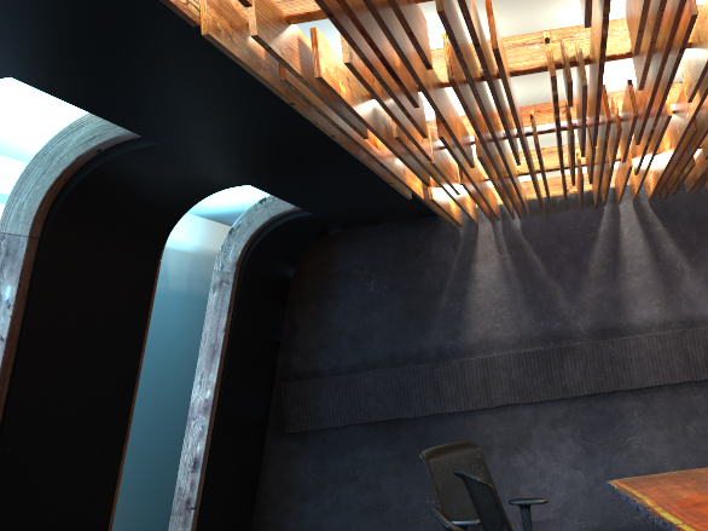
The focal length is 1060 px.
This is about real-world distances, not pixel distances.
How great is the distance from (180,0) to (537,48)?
2.34 metres

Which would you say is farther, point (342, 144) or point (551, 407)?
point (551, 407)

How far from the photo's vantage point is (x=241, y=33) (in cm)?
378

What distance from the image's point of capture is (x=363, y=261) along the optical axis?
1019 centimetres

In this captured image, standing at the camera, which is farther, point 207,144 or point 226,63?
point 207,144

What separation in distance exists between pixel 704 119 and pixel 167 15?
12.6 ft

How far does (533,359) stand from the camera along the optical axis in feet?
32.1

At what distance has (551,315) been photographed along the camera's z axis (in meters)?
9.80

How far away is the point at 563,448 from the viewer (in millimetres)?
9719

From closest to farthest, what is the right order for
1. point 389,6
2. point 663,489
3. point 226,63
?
point 389,6 → point 226,63 → point 663,489

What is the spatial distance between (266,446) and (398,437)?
1.23 m

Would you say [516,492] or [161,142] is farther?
[516,492]

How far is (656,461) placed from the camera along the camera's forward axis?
9552 mm

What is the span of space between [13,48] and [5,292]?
204 cm

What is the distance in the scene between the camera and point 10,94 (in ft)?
20.2

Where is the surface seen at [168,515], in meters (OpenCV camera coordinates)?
(-1.62, 2.15, 10.04)

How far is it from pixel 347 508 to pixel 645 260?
349 centimetres

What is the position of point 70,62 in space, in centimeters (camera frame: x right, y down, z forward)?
(-105, -75, 394)

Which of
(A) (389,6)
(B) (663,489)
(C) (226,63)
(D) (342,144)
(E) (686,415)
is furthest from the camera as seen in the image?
(E) (686,415)

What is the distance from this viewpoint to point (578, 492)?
967cm

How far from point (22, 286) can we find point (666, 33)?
3379 millimetres

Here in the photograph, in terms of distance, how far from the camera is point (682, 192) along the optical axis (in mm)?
9620

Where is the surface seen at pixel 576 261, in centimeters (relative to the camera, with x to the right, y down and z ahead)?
(205, -3, 978)
